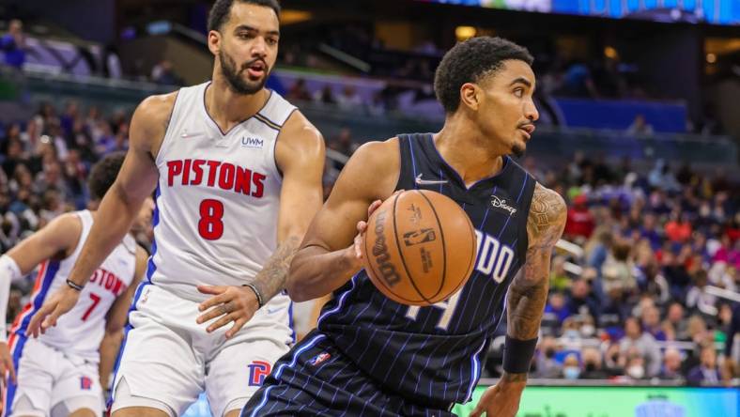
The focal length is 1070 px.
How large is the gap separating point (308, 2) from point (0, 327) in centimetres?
2520

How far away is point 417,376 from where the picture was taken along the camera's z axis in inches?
143

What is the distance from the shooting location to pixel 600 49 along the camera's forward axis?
33188 millimetres

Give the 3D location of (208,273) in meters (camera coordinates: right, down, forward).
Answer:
(-0.68, 0.27, 4.50)

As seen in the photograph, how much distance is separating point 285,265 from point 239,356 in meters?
0.44

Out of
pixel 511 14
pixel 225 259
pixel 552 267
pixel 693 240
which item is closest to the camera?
pixel 225 259

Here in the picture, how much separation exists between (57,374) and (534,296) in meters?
3.07

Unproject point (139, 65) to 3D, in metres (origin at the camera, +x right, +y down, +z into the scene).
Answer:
(-4.78, -2.97, 22.19)

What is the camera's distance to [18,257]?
18.4 ft

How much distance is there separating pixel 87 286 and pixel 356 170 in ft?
9.75

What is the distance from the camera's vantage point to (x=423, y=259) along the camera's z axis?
3.26 m

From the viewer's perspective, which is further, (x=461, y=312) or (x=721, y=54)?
(x=721, y=54)

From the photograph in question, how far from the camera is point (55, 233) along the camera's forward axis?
5.83m

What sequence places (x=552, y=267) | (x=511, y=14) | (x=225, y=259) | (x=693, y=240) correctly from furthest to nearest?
(x=511, y=14)
(x=693, y=240)
(x=552, y=267)
(x=225, y=259)

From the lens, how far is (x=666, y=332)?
42.6 feet

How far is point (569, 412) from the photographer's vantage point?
8109 mm

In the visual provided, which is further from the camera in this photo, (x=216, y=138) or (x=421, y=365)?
(x=216, y=138)

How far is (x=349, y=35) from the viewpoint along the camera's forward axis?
2905 centimetres

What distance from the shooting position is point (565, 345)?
11.6m

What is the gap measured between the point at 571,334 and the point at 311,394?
29.9ft

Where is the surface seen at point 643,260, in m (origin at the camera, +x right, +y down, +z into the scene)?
(4.15, 0.79, 16.22)

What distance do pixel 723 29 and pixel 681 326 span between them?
71.4ft
